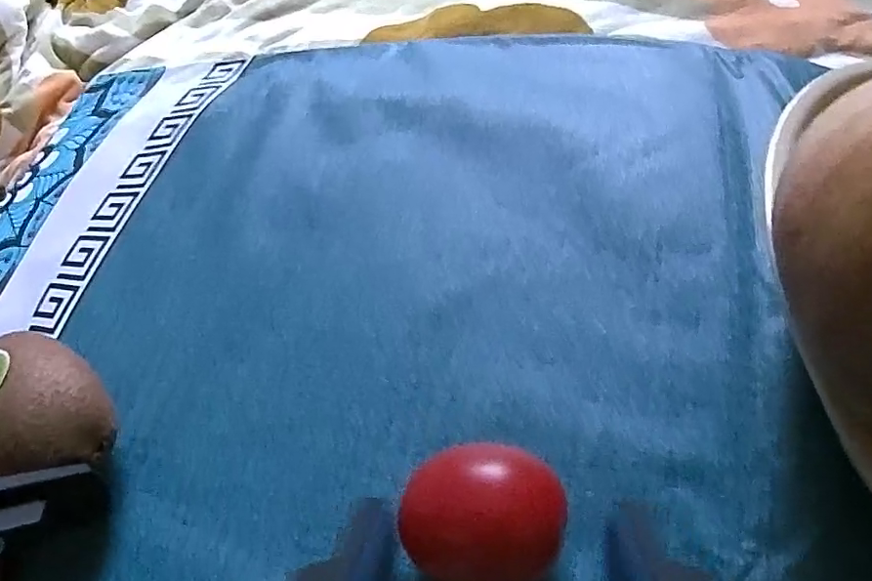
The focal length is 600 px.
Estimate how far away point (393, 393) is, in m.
0.150
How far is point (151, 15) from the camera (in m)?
0.745
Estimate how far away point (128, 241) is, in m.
0.198
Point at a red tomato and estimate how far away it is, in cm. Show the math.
Location: (480, 519)
Endpoints: (402, 503), (562, 535)
Apparent span = √((562 - 402)² + (535 - 503)²) = 163 px
True span ≈ 3.1 cm
Depth = focal length · true span / apparent span = 600 · 3.1 / 163 = 11.4 cm
